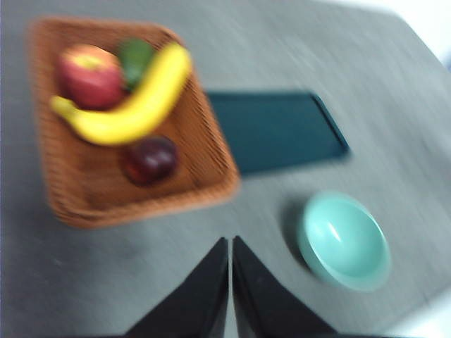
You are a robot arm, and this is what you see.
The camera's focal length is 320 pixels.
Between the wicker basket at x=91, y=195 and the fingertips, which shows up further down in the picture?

The fingertips

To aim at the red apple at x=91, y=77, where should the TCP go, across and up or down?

15.8 centimetres to the left / 4.1 centimetres up

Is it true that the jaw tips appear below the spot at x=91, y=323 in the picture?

Nope

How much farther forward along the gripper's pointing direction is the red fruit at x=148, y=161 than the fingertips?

Approximately 22.8 centimetres

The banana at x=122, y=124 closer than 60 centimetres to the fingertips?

Yep

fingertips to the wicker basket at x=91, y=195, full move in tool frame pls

15.8 centimetres to the left / 8.4 centimetres down / 22.5 centimetres forward

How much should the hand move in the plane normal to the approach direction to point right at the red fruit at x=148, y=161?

9.2 centimetres to the left / 4.4 centimetres down

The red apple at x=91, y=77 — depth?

Approximately 36.3 centimetres

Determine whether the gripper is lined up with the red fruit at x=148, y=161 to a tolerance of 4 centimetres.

Nope

